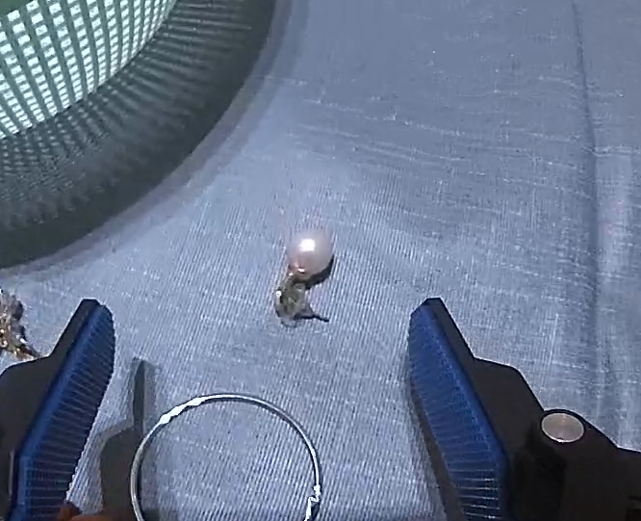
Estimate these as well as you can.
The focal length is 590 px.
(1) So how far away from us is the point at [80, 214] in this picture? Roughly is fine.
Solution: 16 cm.
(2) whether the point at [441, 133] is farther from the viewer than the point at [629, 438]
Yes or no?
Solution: Yes.
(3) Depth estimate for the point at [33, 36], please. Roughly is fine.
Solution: 12 cm.
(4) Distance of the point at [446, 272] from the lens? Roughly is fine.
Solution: 15 cm.
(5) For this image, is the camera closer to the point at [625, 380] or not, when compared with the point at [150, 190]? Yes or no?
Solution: Yes.
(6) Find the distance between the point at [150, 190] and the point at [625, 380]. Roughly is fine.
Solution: 14 cm.
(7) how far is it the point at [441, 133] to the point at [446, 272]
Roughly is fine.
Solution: 4 cm.
